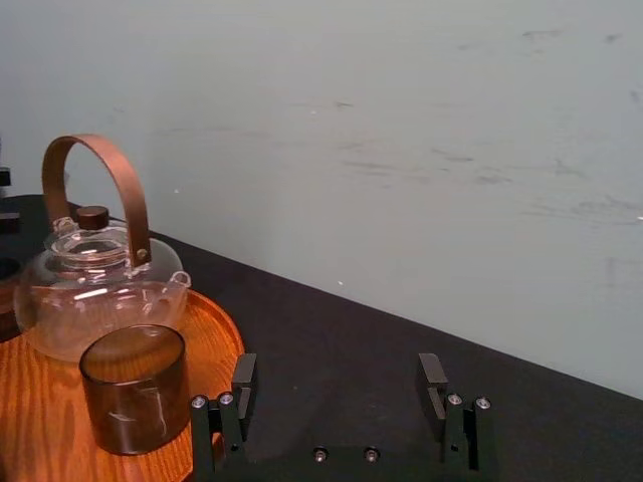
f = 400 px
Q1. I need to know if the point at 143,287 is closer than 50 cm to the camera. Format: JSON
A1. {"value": true}

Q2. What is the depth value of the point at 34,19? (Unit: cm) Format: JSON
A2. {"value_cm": 67.4}

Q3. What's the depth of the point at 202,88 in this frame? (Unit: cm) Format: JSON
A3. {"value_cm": 51.8}

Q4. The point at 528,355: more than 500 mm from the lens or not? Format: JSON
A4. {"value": false}

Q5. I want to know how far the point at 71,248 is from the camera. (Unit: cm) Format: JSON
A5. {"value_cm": 33.2}

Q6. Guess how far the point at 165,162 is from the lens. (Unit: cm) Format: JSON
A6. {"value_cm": 59.7}

